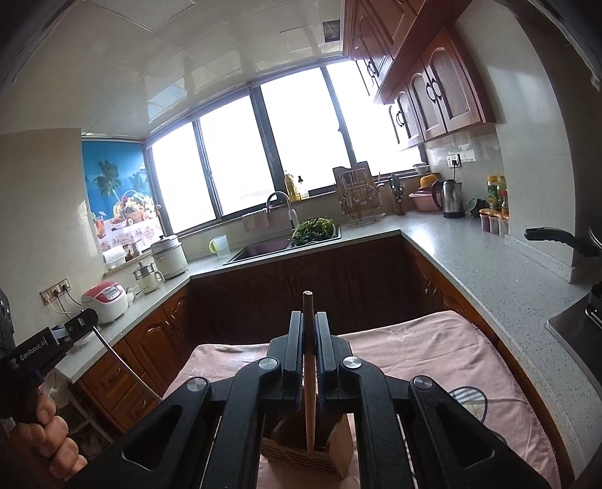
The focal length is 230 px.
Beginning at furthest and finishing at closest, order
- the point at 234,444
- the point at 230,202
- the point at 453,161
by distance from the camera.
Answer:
the point at 230,202 > the point at 453,161 > the point at 234,444

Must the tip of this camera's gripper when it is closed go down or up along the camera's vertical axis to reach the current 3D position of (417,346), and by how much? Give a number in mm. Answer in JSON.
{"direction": "down", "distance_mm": 167}

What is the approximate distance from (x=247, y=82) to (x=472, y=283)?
2.275 meters

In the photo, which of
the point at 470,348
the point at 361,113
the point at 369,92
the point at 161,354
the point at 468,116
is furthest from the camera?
the point at 361,113

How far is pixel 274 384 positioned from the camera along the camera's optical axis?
0.239 ft

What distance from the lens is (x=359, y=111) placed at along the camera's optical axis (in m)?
1.699

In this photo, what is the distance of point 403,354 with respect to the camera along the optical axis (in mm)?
460

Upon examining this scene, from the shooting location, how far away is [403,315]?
137.5cm

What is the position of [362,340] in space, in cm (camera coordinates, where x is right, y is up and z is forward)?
(14.5, -20.9, 55.2)

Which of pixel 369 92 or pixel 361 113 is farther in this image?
pixel 361 113

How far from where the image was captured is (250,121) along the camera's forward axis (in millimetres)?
1834

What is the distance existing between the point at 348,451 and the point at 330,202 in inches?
66.24

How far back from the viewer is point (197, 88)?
144.0 cm

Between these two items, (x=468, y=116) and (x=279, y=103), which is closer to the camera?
(x=468, y=116)

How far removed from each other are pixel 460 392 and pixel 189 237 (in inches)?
91.48

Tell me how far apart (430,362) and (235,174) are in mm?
2114

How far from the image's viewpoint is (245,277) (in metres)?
1.445

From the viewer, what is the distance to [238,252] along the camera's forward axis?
1.752 metres

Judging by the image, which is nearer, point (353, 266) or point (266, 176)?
point (353, 266)

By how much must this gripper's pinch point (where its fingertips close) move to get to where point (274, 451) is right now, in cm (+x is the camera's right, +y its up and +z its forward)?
(-4.6, -24.1, 11.7)

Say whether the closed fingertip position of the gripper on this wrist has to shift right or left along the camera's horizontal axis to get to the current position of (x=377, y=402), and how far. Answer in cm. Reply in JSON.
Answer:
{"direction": "right", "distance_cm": 2.0}

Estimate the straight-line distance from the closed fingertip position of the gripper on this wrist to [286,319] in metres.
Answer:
1.444

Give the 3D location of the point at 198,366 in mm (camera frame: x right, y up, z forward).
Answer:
(-320, -323, 586)

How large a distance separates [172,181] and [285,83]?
1520 millimetres

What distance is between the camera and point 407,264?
118.9 cm

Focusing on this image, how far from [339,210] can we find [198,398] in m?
1.785

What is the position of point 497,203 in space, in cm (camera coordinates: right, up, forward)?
(93.8, 26.7, 82.0)
